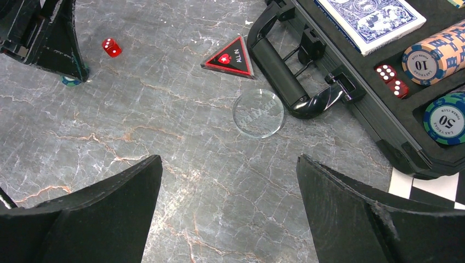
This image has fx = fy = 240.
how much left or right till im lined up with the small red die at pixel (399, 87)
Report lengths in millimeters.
right: 153
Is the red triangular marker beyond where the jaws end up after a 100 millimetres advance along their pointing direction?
Yes
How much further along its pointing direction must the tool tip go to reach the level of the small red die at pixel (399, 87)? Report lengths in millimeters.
83
